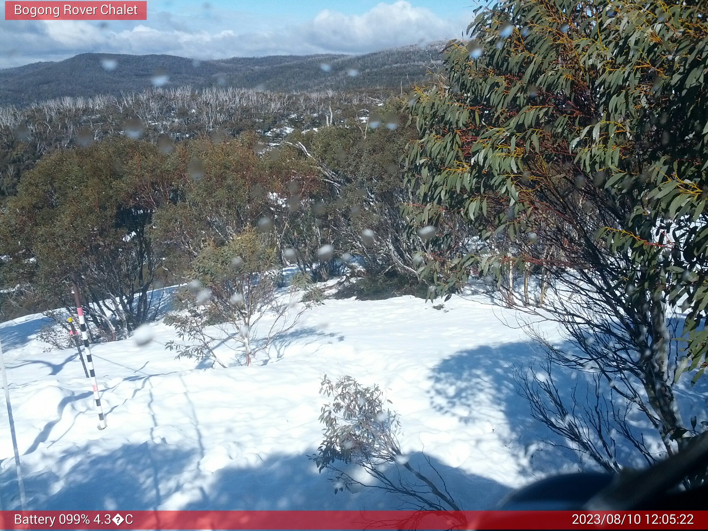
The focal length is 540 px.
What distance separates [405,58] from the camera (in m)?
19.2

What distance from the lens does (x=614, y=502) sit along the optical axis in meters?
1.29

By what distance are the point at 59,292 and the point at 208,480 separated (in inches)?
284

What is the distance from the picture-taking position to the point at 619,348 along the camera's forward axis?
3.61 meters

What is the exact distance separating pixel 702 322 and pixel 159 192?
964cm

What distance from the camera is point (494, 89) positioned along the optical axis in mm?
3412

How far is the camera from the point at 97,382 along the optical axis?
20.0ft

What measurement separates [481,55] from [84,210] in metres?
8.51

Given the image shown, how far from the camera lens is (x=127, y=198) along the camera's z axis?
10.7m

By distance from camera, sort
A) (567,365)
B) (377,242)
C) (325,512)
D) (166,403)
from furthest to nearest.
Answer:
(377,242) → (166,403) → (567,365) → (325,512)

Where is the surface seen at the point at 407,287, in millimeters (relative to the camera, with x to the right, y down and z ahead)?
(1207, 485, 12062)

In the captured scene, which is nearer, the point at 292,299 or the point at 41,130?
the point at 292,299

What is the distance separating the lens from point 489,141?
125 inches

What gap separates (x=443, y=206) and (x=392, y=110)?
291 inches

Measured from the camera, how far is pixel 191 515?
331cm

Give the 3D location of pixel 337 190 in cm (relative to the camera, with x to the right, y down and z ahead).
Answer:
(-38, -179, 1280)

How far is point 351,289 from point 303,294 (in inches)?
195

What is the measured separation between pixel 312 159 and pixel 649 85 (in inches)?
404

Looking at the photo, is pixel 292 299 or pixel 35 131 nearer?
pixel 292 299

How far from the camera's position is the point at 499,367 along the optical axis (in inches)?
261

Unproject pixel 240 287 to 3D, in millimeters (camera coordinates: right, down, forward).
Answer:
(-1519, 293, 7168)

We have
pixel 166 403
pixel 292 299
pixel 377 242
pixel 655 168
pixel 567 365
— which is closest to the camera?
pixel 655 168

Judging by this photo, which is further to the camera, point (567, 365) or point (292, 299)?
point (292, 299)
